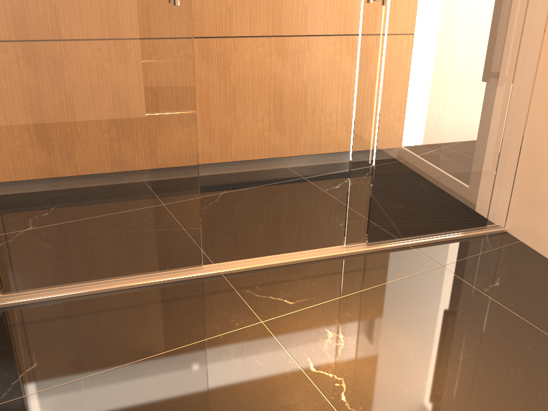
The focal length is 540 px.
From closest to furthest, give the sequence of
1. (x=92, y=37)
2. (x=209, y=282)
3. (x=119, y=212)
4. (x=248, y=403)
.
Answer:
(x=248, y=403)
(x=92, y=37)
(x=119, y=212)
(x=209, y=282)

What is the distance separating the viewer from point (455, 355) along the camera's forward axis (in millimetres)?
2091

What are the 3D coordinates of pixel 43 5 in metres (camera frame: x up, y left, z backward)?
(0.72, 0.83, -1.97)

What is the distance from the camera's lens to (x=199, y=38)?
132 inches

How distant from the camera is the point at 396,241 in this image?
2.86 m

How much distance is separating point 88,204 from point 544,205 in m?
2.22

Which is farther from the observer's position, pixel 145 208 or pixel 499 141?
pixel 499 141

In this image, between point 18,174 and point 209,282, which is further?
point 209,282

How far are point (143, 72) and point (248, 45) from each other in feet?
4.69

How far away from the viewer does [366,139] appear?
8.51 feet

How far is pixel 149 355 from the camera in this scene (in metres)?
2.07

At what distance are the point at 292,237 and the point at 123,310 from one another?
101cm

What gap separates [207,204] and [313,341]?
1.42 meters

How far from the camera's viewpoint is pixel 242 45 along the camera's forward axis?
11.3 ft

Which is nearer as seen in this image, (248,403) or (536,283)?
(248,403)

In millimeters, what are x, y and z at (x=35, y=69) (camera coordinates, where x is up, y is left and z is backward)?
(511, 893, -2047)

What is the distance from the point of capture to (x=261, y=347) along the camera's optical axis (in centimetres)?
212

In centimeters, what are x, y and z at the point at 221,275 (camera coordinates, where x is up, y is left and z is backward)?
(-33, 25, -260)

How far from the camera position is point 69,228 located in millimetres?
2333

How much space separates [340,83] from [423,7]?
4.57ft

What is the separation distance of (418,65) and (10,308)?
2.09 m

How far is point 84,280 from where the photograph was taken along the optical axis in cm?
245

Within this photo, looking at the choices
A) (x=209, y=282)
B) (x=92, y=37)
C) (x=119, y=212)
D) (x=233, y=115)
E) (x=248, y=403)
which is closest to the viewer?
(x=248, y=403)
